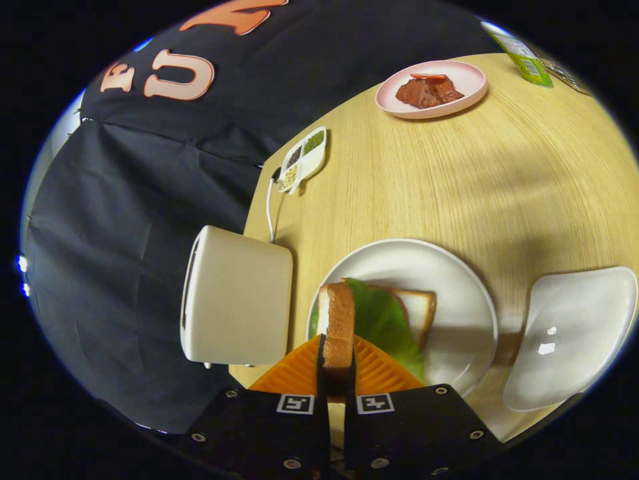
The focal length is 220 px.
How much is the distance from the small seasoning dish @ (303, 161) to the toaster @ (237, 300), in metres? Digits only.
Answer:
0.339
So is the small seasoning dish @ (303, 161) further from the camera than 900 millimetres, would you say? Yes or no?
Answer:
no
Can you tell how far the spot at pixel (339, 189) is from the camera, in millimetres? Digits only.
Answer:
337
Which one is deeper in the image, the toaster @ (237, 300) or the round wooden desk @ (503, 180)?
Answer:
toaster
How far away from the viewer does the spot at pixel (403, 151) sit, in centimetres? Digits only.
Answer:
25.7
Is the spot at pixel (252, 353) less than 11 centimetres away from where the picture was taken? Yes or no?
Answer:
no
